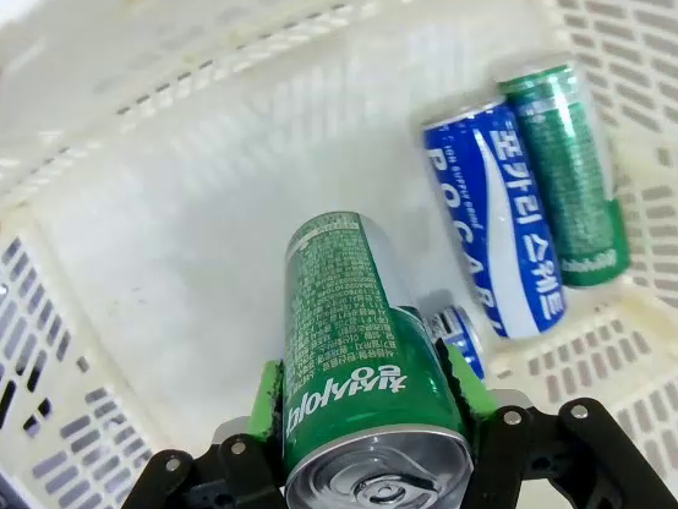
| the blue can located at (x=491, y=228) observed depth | 221 millimetres. |
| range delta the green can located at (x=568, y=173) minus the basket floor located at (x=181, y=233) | -49 millimetres. |
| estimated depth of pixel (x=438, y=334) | 251 millimetres. |
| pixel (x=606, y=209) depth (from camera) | 219 millimetres. |
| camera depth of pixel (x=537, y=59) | 238 millimetres. |
